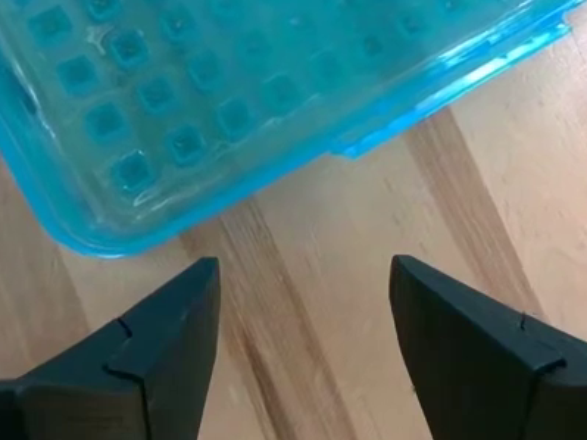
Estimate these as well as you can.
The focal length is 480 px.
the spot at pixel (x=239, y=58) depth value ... 14.6 cm.
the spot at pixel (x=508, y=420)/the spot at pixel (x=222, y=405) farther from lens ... The spot at pixel (x=222, y=405).
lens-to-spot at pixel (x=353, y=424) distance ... 14.6 cm.
